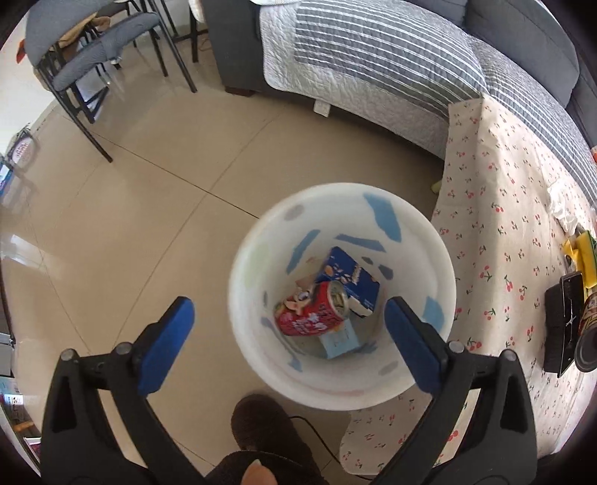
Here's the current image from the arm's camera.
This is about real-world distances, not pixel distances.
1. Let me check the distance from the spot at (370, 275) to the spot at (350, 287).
~4.4 cm
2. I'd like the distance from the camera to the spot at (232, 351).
~42.1 cm
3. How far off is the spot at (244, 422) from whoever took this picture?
~29.8 cm
